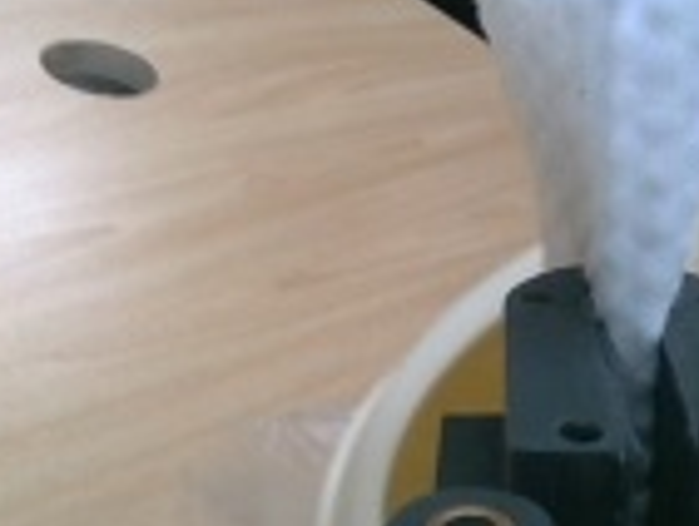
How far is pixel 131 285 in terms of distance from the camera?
0.383m

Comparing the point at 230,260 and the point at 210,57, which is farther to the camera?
the point at 210,57

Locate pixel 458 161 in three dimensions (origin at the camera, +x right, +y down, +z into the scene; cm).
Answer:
(5.4, -4.9, 52.0)

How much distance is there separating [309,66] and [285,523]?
39.7 centimetres

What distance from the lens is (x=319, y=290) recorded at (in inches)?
16.10

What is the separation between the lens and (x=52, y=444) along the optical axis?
1.045 ft

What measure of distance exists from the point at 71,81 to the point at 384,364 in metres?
0.197

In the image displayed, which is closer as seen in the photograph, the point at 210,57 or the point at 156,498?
the point at 156,498

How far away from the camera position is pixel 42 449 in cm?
31.6

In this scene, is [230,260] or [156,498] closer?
[156,498]

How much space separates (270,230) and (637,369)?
338 mm

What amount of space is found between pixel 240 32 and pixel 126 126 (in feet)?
0.406

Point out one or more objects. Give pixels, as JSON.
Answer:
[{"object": "tissue", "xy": [617, 111]}]

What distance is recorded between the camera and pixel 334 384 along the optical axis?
1.211 ft

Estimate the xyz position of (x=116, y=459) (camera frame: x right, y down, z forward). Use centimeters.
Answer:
(-6.5, 5.6, 32.0)

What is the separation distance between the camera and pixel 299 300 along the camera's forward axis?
0.401 meters

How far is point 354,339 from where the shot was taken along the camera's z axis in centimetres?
39.1

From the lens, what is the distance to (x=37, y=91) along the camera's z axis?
18.45 inches
